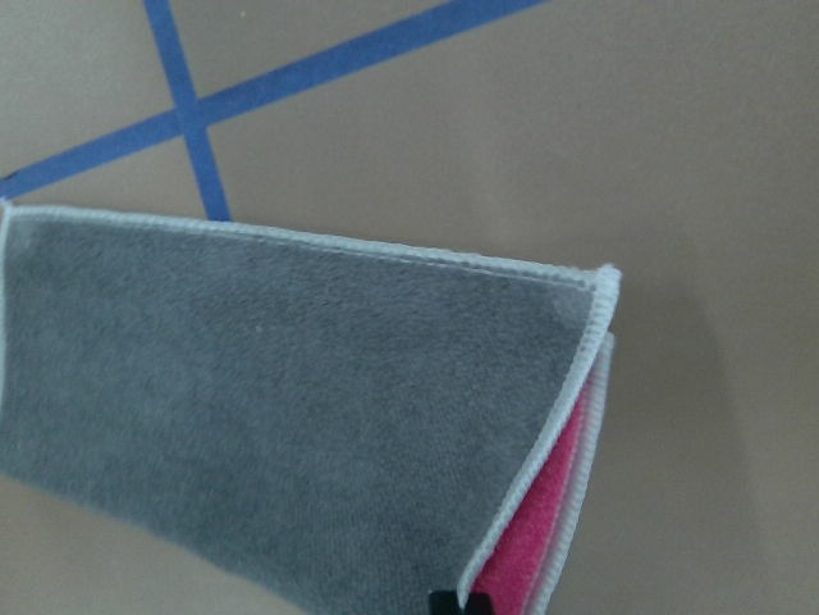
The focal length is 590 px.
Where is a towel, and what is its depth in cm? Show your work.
Location: (334, 415)
Opposite edges: (271, 590), (311, 234)
Apparent size = sqrt((311 - 271)**2 + (590 - 234)**2) = 358 px
Actual size ~ 13.7 cm
Distance from the camera = focal length * actual size / apparent size = 590 * 13.7 / 358 = 22.6 cm
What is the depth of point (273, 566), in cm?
22.5
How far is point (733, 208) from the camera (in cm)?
16.8
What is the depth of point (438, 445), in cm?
19.7
